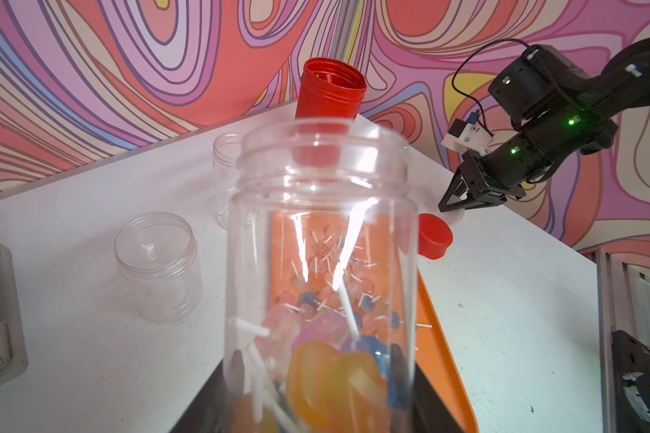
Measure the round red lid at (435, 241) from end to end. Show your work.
True size ≈ 6.9 cm
Edge pixels: (435, 258), (436, 216)
Size in pixels = sqrt((436 - 435)^2 + (258 - 216)^2) = 42 px
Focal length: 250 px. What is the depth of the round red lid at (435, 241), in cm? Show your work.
Depth = focal length * true size / size in pixels = 250 * 6.9 / 42 = 41.1 cm
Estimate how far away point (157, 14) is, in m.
0.38
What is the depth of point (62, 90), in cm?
34.4
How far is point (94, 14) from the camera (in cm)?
32.7
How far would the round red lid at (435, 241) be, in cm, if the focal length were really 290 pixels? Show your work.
Depth = focal length * true size / size in pixels = 290 * 6.9 / 42 = 47.6 cm
